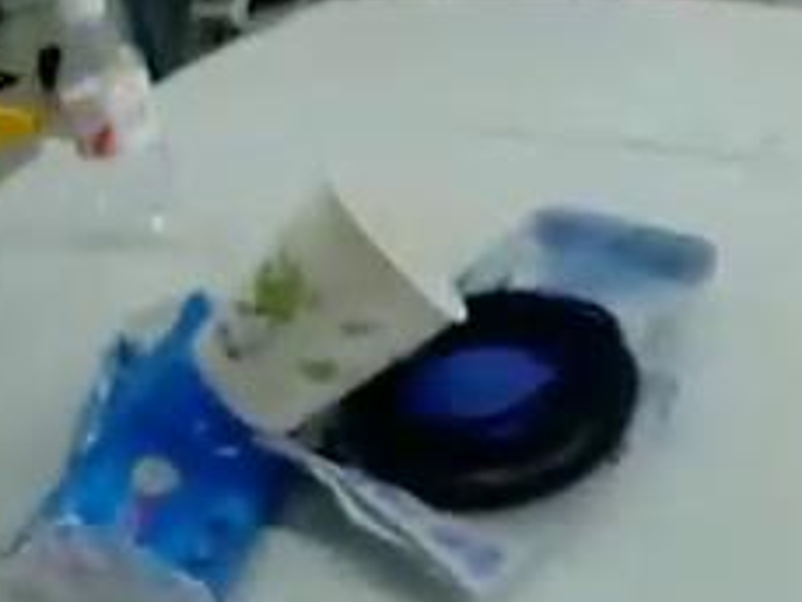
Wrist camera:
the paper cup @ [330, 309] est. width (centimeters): 5
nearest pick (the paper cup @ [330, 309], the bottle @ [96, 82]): paper cup
